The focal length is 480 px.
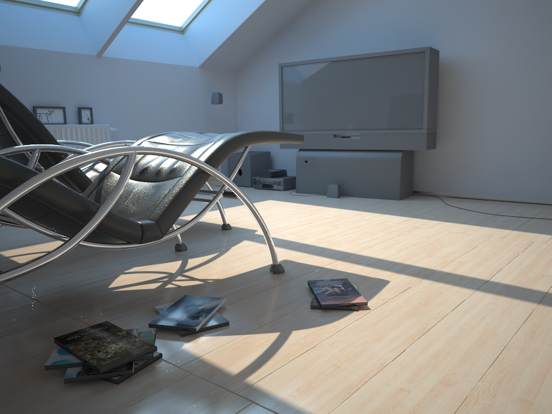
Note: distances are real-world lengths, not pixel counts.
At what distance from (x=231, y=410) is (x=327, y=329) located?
0.59 m

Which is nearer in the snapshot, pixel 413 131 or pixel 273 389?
pixel 273 389

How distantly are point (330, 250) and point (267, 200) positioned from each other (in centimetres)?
213

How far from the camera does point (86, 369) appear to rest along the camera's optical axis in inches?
55.7

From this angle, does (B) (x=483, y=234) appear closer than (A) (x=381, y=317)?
No

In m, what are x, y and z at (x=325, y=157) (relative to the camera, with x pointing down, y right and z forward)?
(-0.53, 0.53, 5.15)

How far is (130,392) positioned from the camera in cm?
134

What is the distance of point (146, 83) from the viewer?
5.44 metres

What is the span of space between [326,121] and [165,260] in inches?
116

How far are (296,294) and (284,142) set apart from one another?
2.70ft

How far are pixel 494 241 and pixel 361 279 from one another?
1.19 m

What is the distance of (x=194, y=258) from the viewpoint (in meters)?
2.73

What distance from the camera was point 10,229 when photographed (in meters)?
3.65

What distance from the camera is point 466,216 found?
3.84m

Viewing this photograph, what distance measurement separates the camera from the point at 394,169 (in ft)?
15.5

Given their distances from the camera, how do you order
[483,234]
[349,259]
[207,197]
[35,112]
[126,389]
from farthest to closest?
[207,197] > [35,112] > [483,234] > [349,259] > [126,389]

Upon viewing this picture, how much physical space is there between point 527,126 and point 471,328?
3.27m

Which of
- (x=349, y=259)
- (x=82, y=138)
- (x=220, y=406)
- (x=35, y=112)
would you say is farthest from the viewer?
(x=82, y=138)

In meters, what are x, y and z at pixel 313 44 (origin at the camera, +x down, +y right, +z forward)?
(-1.93, 0.44, 5.67)

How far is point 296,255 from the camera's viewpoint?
275 cm

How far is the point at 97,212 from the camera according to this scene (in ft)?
5.39

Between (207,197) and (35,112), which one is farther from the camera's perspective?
(207,197)

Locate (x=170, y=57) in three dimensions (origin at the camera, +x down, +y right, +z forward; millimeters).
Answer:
(-1782, -1260, 5715)
